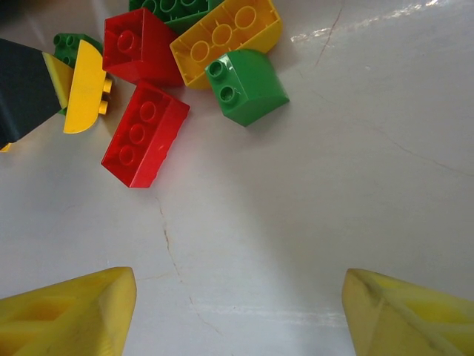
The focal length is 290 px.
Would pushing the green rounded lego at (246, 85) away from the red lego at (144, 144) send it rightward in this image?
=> Yes
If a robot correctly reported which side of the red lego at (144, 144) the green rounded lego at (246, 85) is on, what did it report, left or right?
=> Right
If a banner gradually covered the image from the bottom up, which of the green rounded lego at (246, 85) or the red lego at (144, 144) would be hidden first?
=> The red lego
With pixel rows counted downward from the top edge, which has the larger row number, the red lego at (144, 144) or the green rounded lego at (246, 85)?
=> The red lego
